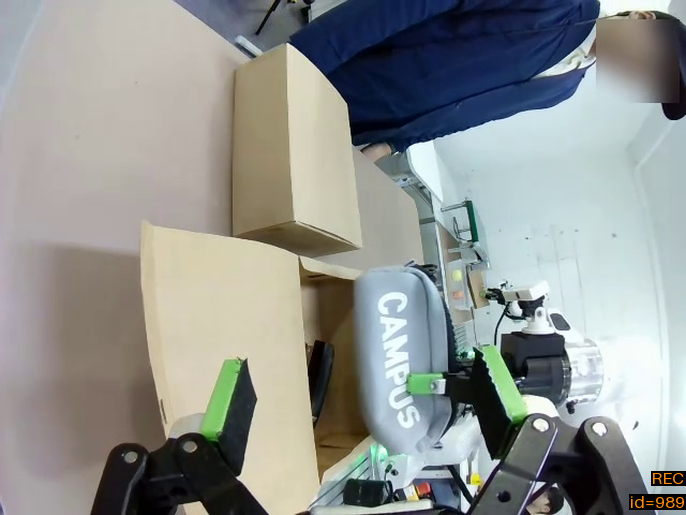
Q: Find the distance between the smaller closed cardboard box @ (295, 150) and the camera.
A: 416 millimetres
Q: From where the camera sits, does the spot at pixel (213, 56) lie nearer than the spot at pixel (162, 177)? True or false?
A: false
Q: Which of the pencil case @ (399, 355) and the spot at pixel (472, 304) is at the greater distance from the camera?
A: the spot at pixel (472, 304)
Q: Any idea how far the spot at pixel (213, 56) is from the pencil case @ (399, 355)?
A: 421 millimetres
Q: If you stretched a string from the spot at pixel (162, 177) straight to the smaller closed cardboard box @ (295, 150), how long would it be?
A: 149 millimetres
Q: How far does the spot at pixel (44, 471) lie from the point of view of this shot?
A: 186 millimetres
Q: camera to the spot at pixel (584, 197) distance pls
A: 3131 millimetres
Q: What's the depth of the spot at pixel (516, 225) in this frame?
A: 3386 millimetres
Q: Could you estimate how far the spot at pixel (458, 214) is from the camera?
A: 2800 millimetres
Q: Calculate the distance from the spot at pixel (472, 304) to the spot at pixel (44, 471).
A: 2534 millimetres
